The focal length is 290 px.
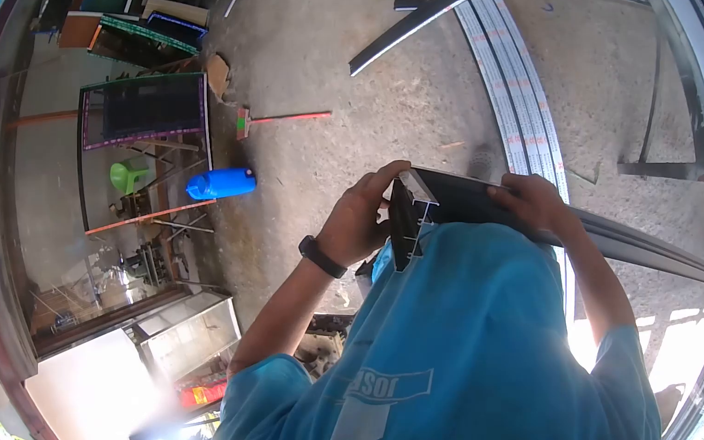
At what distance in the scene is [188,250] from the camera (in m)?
2.587

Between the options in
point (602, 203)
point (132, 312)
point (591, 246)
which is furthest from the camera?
point (132, 312)

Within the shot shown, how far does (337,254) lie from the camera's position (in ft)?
1.146

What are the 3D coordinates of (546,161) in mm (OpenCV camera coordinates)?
(829, -267, 998)

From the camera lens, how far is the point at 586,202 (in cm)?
101.5

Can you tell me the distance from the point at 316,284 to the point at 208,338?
2464 millimetres

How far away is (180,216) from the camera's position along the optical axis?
250.3cm

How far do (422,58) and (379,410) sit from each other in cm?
151.9

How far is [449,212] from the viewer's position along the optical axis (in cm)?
138.9

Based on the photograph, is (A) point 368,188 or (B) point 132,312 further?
(B) point 132,312

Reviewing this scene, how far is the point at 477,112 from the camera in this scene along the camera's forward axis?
118.4 centimetres

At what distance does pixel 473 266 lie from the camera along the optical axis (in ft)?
0.976

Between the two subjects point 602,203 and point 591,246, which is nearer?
point 591,246

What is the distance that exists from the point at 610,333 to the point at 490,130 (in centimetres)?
112.2

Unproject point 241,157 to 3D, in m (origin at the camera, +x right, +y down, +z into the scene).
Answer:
(-0.831, -0.476, 1.988)

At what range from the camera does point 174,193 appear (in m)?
2.536

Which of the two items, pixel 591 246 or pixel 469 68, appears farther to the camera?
pixel 469 68

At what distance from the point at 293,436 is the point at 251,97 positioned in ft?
6.974

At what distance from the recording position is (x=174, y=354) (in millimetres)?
1869

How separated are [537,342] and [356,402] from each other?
0.582ft

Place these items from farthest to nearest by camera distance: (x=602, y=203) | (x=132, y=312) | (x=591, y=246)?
1. (x=132, y=312)
2. (x=602, y=203)
3. (x=591, y=246)

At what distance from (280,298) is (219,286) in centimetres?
245.7

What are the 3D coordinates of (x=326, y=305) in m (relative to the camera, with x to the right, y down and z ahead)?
(-0.168, 0.559, 1.809)
